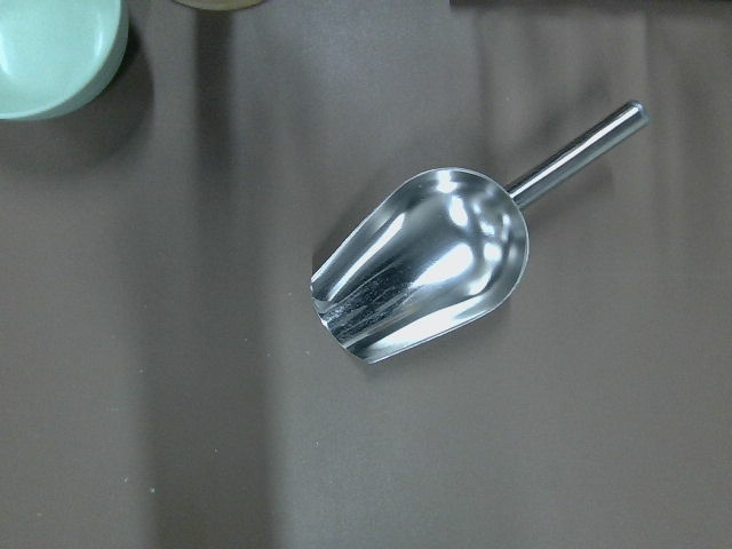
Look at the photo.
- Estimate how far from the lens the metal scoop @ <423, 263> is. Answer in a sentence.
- Along the camera's viewing axis, the metal scoop @ <423, 263> is 35.6 centimetres out.
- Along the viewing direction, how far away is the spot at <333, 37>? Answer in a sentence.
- The z-distance from the camera to the spot at <333, 37> is 37.0 centimetres.
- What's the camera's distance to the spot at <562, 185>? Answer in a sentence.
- From where the picture was taken, the spot at <562, 185> is about 37.7 centimetres away.
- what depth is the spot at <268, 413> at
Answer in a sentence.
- The distance from the camera to the spot at <268, 413> is 37.2 centimetres.
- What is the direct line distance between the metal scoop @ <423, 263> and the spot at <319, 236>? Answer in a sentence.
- The actual distance between the metal scoop @ <423, 263> and the spot at <319, 236> is close to 7.6 centimetres.
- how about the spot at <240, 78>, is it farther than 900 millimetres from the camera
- No.
